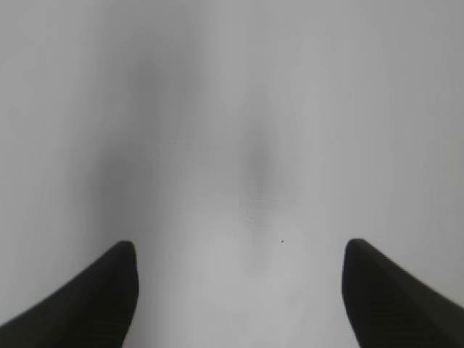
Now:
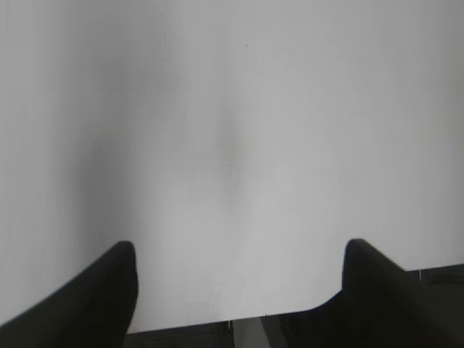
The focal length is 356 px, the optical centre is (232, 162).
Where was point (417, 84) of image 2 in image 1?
out of view
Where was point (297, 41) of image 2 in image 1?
hidden
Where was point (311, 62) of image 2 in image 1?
hidden
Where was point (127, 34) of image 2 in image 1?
[144, 247]
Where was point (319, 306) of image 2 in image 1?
out of view
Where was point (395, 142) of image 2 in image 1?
out of view
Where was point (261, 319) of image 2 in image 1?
out of view
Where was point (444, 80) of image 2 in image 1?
out of view
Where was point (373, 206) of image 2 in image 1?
out of view
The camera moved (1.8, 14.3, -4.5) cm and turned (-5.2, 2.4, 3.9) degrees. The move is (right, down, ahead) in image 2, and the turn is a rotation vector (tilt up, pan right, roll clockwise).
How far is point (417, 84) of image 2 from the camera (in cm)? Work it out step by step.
Same point in image 1: out of view, so can't triangulate
Estimated depth ≈ 30.1 cm
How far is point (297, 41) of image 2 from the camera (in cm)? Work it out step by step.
Same point in image 1: hidden, so can't triangulate
Estimated depth ≈ 29.6 cm
